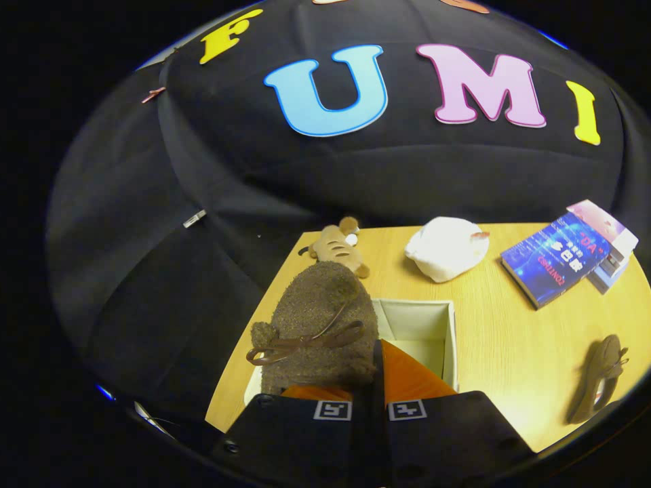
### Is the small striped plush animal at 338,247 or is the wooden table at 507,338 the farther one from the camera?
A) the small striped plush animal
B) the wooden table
A)

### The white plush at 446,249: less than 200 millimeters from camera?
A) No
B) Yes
A)

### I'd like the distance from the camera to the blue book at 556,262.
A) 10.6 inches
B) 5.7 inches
A)

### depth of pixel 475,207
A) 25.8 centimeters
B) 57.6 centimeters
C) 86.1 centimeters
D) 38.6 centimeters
B)

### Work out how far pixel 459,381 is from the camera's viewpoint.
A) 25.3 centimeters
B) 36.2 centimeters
A)

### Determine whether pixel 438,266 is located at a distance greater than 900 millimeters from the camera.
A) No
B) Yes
A)

